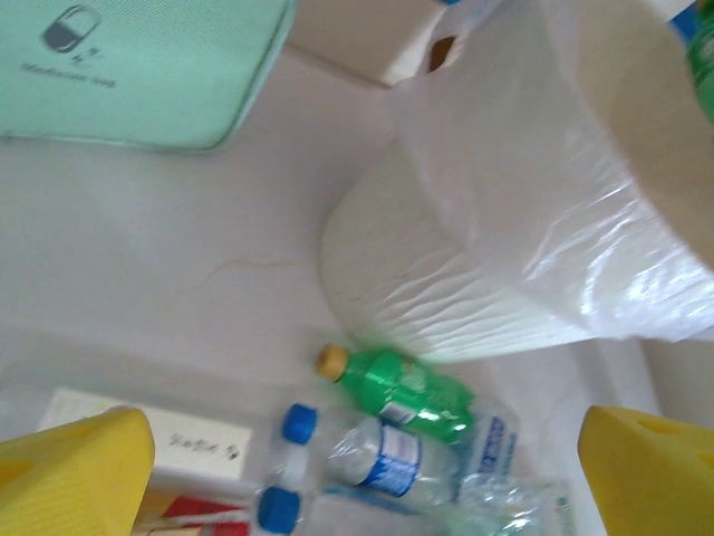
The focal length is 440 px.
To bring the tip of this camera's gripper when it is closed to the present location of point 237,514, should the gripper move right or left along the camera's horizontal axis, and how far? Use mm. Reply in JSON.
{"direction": "left", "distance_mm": 81}

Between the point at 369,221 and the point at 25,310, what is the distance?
262 millimetres

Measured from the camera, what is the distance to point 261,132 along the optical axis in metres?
0.478

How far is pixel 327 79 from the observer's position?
0.567m

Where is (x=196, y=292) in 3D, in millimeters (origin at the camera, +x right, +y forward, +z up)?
(-139, 378, -21)

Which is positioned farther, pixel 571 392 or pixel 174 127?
pixel 571 392

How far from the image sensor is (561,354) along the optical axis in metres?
0.613

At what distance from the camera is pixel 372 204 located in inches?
14.31

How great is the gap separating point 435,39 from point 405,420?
307 mm

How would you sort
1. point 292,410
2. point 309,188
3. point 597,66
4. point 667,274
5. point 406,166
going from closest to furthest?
point 667,274 < point 406,166 < point 292,410 < point 597,66 < point 309,188

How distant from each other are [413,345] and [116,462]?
32.7 centimetres

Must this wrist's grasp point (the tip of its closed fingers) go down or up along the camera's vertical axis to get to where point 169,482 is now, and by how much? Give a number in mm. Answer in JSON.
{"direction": "down", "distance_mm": 102}

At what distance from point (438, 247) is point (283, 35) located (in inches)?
7.29

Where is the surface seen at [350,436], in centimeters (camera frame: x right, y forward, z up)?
(-0.5, 35.2, -13.5)

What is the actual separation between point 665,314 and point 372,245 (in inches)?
8.11

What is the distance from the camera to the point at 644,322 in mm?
246

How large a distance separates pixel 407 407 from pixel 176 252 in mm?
242

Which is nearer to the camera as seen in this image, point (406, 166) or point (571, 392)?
point (406, 166)

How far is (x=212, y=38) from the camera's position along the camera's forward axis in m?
0.296

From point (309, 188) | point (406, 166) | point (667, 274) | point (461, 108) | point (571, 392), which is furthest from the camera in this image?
point (571, 392)

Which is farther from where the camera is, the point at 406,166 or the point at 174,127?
the point at 174,127

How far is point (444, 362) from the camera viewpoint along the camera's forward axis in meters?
0.417

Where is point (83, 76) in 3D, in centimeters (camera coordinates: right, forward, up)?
(-18.8, 29.7, 13.0)

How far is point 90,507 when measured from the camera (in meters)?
0.075

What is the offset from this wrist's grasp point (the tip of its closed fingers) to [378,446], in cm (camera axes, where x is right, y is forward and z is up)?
(1.5, 26.0, -10.9)

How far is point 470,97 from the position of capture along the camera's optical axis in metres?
0.252

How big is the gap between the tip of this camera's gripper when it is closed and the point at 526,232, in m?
0.178
